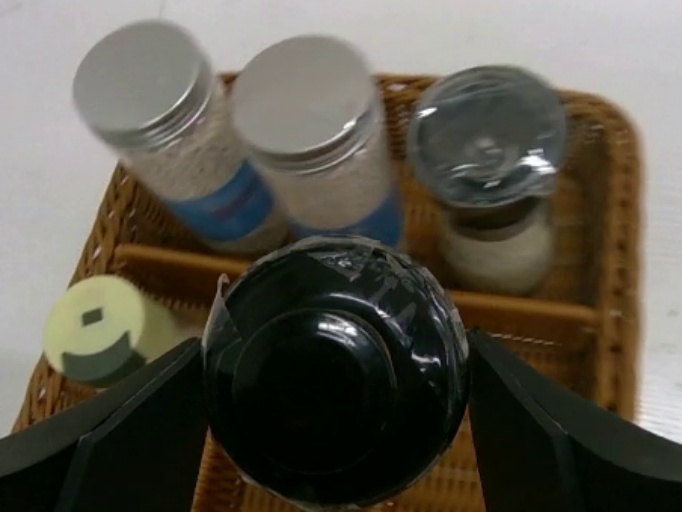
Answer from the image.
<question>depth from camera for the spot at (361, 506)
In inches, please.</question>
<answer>4.7</answer>
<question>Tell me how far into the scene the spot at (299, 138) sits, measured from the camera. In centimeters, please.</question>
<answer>22.1</answer>
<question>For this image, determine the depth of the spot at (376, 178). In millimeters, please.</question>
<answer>254</answer>
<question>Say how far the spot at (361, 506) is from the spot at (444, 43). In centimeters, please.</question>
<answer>37.7</answer>
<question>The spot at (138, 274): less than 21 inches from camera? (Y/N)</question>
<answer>Y</answer>
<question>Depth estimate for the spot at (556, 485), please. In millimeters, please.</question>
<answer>72</answer>
